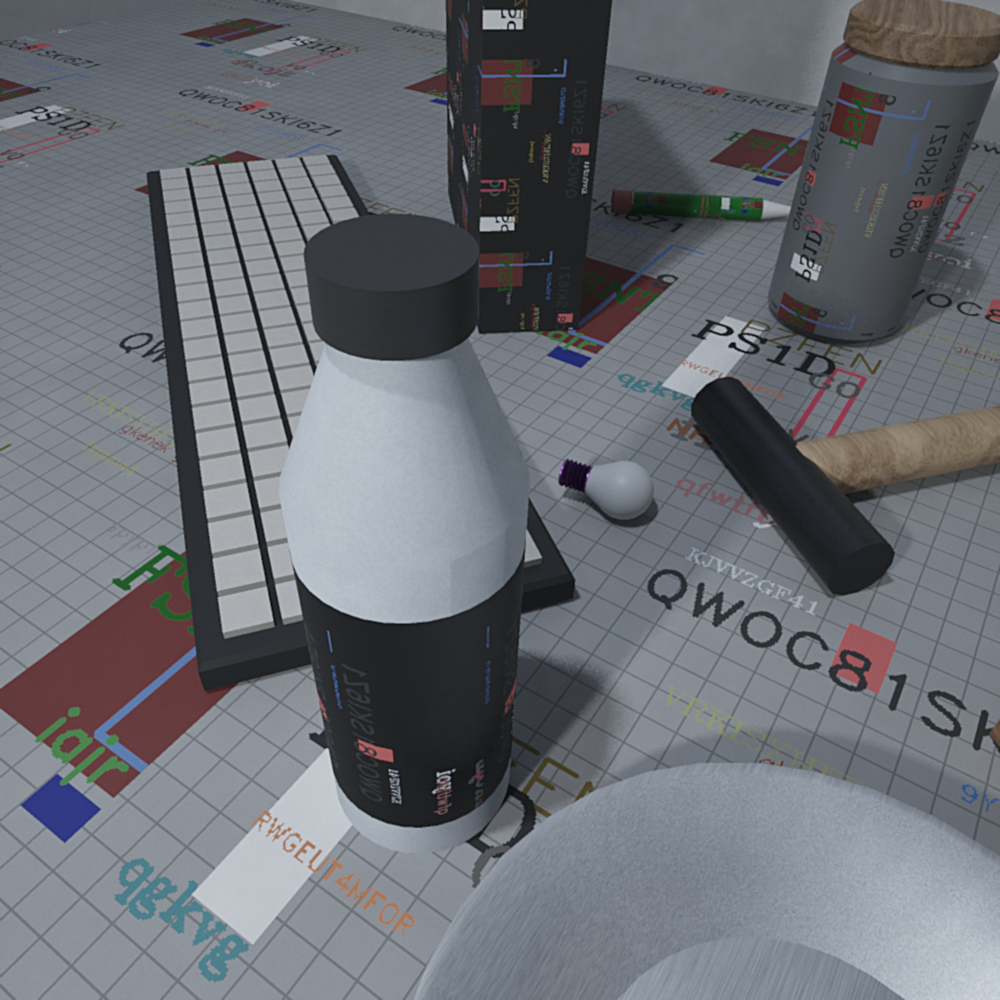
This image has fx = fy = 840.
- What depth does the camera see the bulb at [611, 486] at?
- 0.328 m
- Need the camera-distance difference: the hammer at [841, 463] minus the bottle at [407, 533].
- 0.181 m
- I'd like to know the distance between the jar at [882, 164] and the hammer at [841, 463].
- 0.152 m
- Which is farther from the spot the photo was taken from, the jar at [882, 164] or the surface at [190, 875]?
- the jar at [882, 164]
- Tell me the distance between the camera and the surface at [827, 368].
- 0.432 m
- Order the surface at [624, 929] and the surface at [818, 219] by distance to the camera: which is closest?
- the surface at [624, 929]
